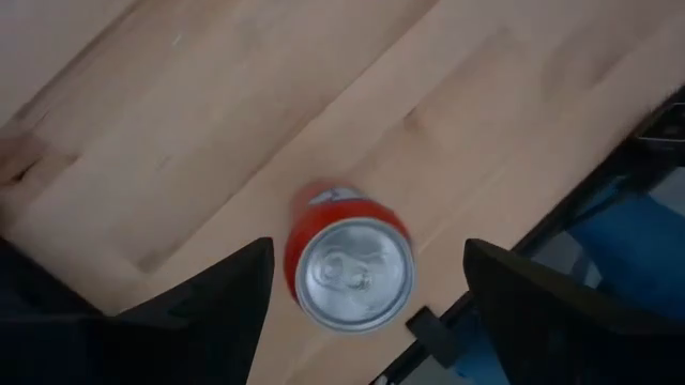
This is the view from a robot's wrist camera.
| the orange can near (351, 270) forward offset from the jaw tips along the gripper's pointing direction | 4.1 cm |
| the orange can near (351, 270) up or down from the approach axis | down |
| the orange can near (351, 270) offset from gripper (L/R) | left 0.7 cm |
